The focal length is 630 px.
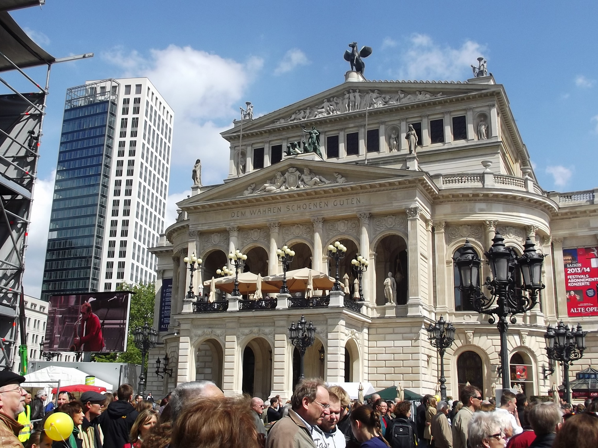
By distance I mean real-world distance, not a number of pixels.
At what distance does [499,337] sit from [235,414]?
127 feet

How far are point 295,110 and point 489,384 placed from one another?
2583cm

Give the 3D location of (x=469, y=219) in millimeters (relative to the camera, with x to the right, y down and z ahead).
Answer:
(10687, -303, 39591)

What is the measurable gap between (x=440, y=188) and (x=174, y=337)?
20.7m

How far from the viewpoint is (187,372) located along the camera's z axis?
1404 inches

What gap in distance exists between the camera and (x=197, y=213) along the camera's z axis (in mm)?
43138

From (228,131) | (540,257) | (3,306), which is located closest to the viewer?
(540,257)

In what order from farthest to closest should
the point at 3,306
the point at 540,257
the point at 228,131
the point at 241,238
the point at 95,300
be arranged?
the point at 228,131
the point at 241,238
the point at 95,300
the point at 3,306
the point at 540,257

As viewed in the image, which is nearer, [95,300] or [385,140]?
[95,300]

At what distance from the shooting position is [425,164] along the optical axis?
45649mm

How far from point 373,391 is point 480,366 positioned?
929 centimetres

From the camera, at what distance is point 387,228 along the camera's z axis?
3814 cm

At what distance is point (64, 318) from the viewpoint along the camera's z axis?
3291 cm

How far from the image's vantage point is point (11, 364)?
19649mm

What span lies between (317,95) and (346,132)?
4095 millimetres

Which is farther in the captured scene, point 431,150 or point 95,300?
point 431,150

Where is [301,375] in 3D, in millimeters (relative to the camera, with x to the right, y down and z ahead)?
(99, 6544, 27360)

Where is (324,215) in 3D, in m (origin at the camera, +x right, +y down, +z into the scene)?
(1.59, -0.53, 39.38)

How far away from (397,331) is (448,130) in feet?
54.4

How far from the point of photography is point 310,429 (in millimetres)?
5719

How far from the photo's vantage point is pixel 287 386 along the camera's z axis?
1302 inches

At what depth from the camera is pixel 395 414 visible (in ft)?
35.0

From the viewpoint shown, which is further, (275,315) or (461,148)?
(461,148)
